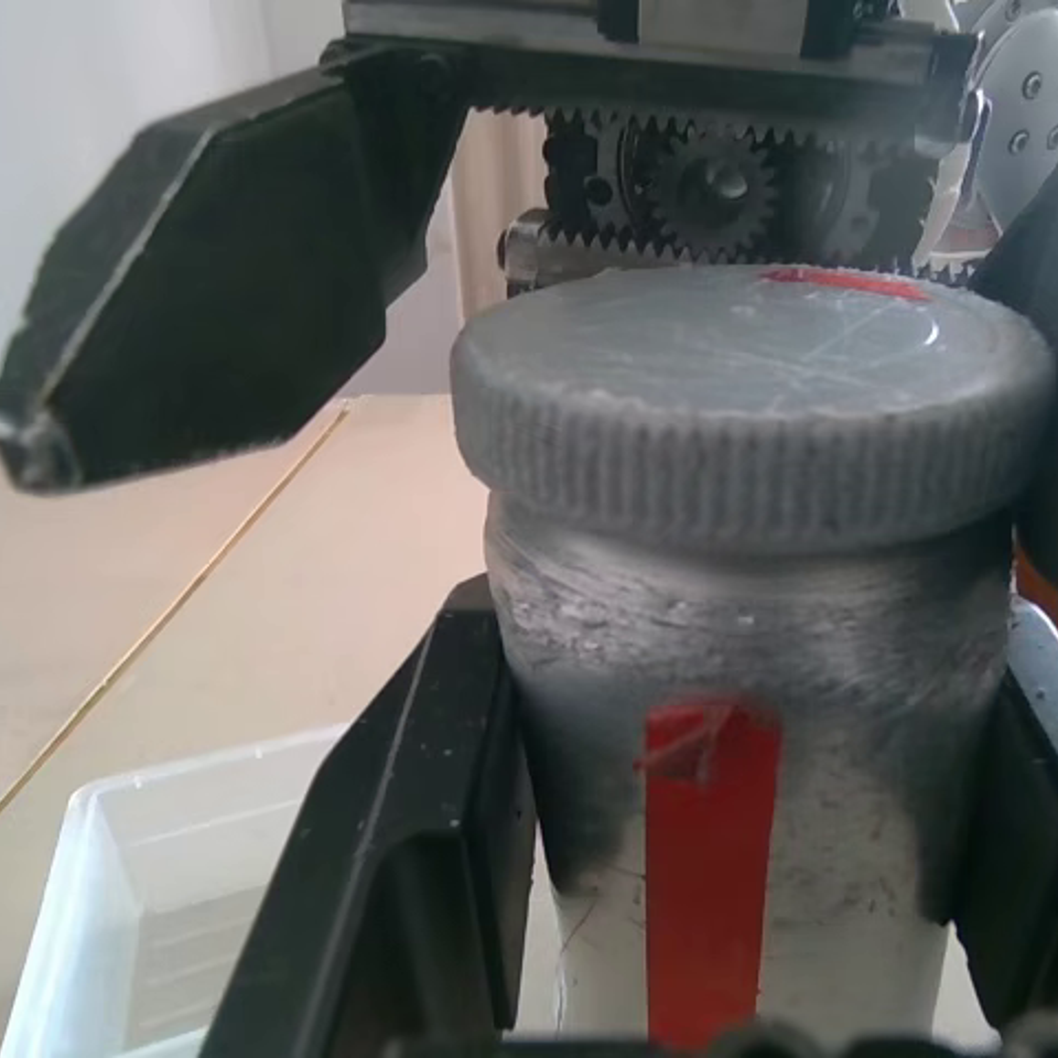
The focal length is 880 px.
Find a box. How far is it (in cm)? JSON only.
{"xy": [173, 884], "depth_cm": 25.4}
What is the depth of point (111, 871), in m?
0.241
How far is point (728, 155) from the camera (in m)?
0.101
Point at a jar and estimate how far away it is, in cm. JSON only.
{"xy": [743, 752], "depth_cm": 6.1}
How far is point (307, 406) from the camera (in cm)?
7.9
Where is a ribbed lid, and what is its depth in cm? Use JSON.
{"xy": [748, 430], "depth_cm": 5.2}
